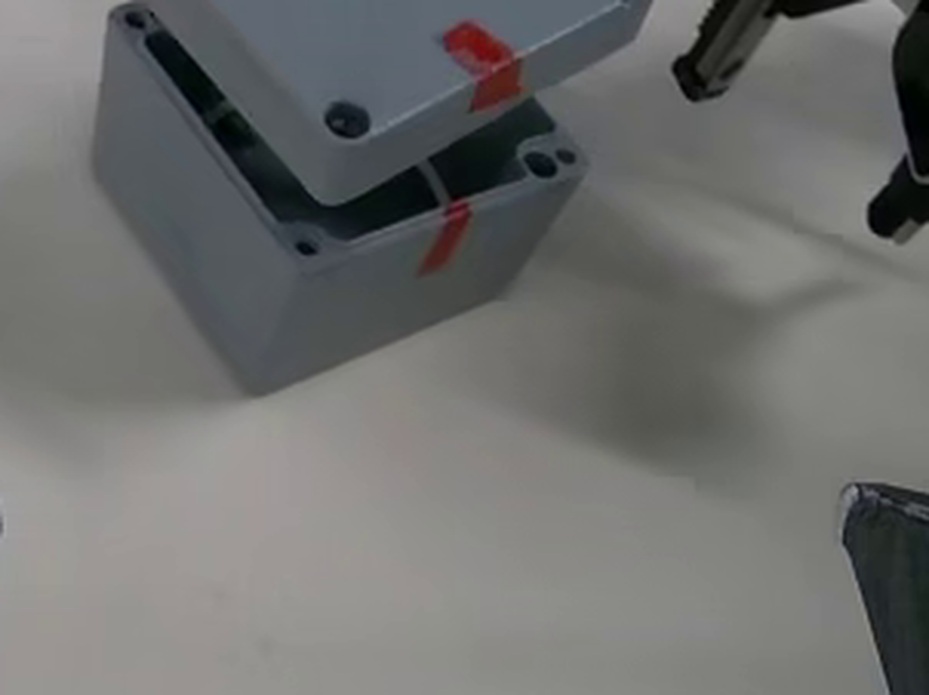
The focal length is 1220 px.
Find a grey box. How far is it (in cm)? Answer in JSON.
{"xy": [296, 284], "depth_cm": 21.5}
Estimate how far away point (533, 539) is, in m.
0.232
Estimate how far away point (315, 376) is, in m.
0.243
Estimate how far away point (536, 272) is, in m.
0.275
